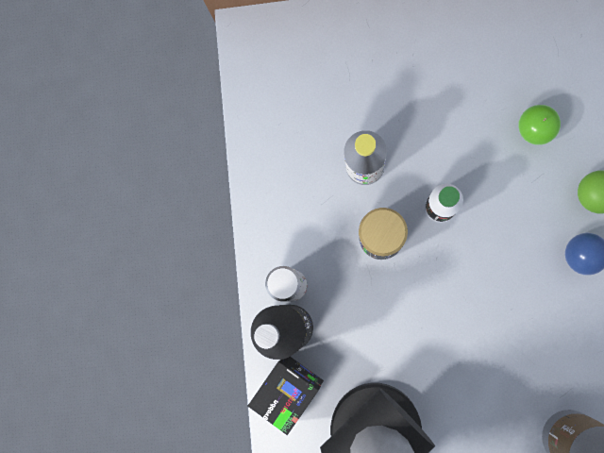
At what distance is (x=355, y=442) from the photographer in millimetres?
977

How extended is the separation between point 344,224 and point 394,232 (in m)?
0.137

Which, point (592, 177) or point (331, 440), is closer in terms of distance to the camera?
point (331, 440)

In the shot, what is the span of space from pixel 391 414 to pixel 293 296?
224mm

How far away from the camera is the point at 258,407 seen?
3.513 feet

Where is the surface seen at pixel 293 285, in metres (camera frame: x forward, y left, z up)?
(1.084, 0.013, -0.088)

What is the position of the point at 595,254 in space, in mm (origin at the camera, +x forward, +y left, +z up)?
(1116, -449, -43)

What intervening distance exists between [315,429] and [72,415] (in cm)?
122.2

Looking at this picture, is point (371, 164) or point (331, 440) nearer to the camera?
point (331, 440)

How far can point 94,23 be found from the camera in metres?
2.280

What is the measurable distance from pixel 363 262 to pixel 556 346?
33.5 cm

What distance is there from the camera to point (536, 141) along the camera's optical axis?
3.825 ft

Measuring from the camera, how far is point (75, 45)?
7.475 feet

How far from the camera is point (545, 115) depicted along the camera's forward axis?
3.778ft

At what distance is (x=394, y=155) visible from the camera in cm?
122.5

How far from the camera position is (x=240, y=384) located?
83.84 inches

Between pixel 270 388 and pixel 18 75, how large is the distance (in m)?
1.640

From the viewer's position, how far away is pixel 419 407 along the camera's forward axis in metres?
1.181

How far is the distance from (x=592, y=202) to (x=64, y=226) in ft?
5.248

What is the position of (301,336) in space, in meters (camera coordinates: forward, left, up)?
(1.017, 0.001, -0.153)
